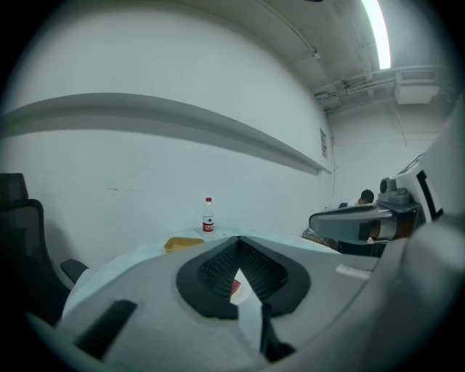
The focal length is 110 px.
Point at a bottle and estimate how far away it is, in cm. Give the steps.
Location: (207, 224)
Opposite edges: (208, 197), (208, 232)
Size in the image = 232 − 197 = 35 px
Real size ≈ 20.0 cm
Distance = focal length × real size / size in the image = 110 × 20.0 / 35 = 62.9 cm
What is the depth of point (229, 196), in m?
0.865
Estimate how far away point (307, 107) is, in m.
1.421
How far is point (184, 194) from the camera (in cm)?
68.8
